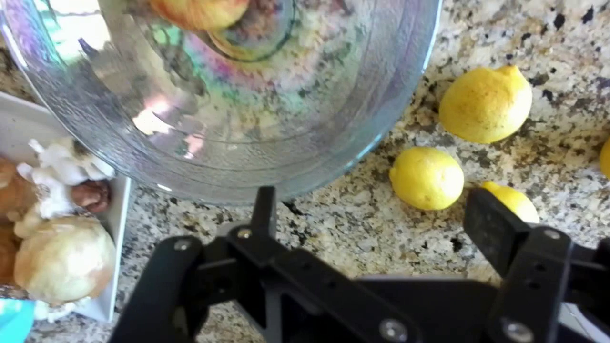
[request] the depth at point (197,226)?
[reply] About 422 millimeters
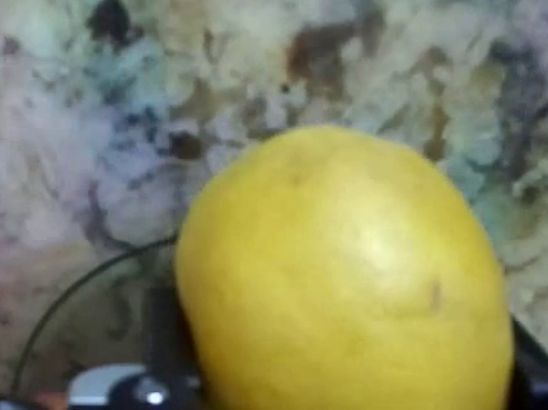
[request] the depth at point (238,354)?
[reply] About 137 millimeters
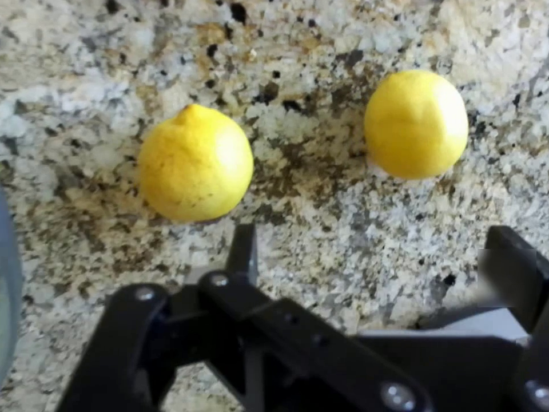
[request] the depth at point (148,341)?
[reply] About 94 millimeters
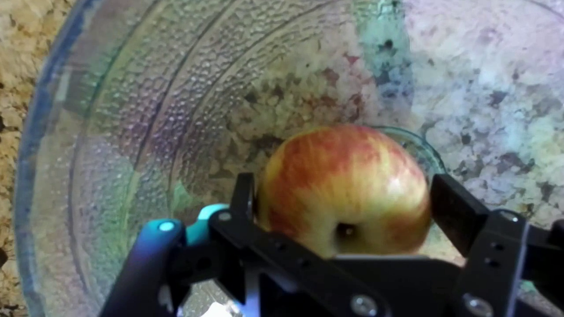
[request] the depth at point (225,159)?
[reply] About 206 millimeters
